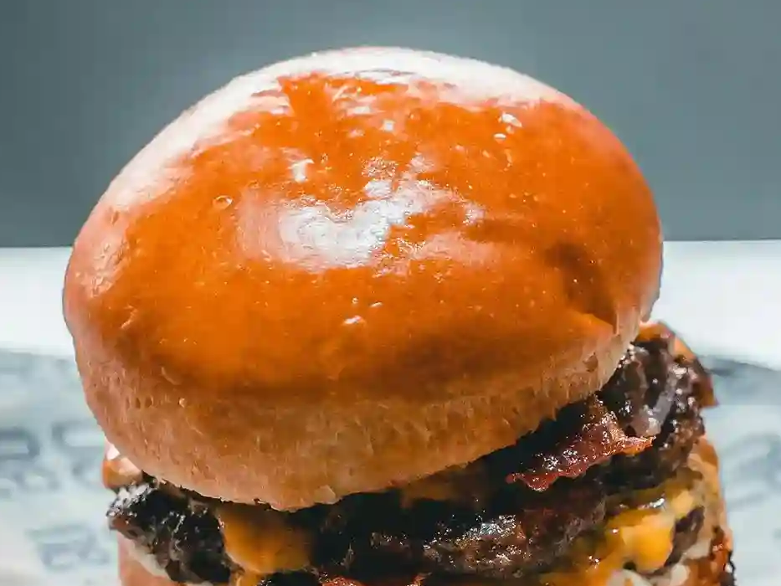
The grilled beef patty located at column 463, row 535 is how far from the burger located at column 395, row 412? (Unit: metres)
0.029 m.
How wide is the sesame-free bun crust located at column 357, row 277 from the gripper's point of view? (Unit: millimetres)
107 mm.
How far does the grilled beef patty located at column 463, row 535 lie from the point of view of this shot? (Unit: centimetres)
68.7 cm.
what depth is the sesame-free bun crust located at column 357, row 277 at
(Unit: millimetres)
672 mm.
